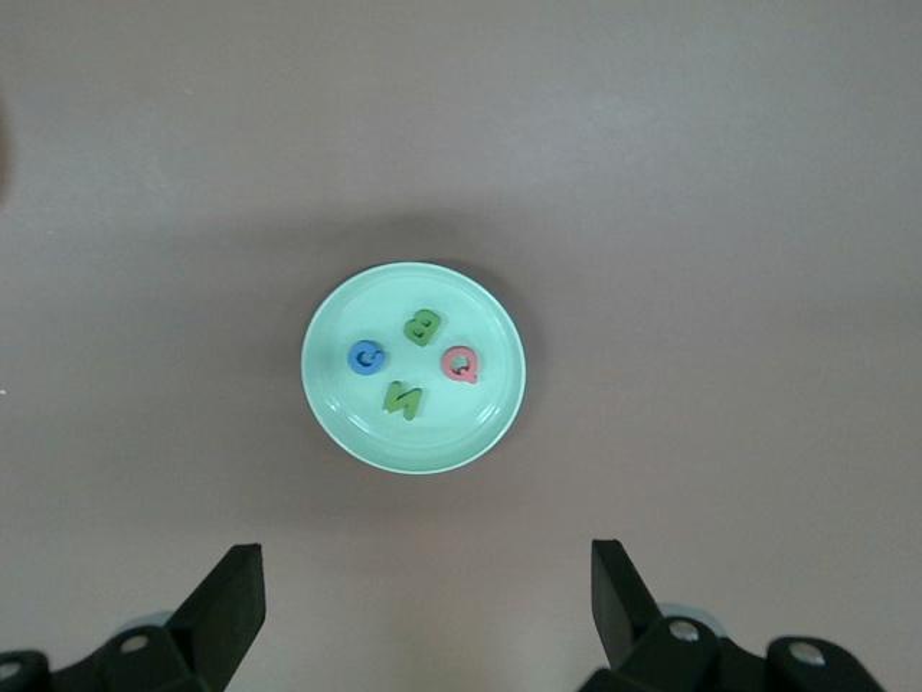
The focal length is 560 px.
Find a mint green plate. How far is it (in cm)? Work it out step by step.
Pixel: (463, 418)
Opposite edges: (301, 368), (525, 368)
Span in pixels = 525 − 301 = 224 px
Physical span ≈ 19.8 cm
Depth = focal length × physical span / span in pixels = 560 × 19.8 / 224 = 49.5 cm
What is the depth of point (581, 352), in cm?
50.7
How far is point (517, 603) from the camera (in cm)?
59.0
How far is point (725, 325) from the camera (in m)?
0.493
